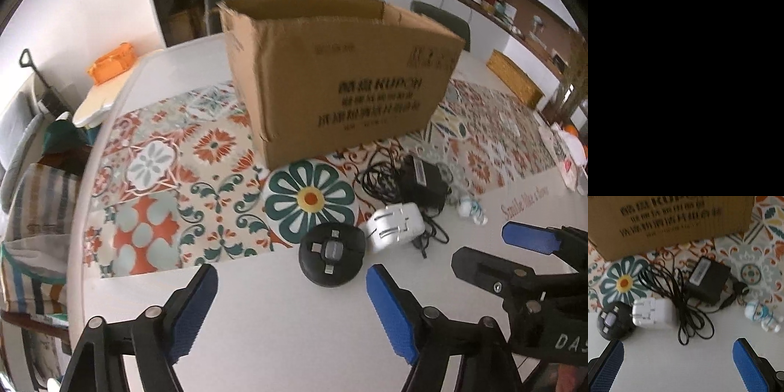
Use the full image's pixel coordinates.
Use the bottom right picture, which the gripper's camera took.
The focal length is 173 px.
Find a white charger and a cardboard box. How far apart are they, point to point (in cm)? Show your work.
White charger: pixel (653, 313), depth ~ 17.8 cm
Cardboard box: pixel (664, 196), depth ~ 16.6 cm
Difference across the image ~ 12.8 cm
Depth difference = 17.8 - 16.6 = 1.2 cm
Total distance = sqrt(difference across the image**2 + depth difference**2) = sqrt(12.8**2 + 1.2**2) = 12.9 cm
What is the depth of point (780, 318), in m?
0.179
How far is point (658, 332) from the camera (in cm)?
21.4
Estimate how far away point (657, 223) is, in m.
0.204
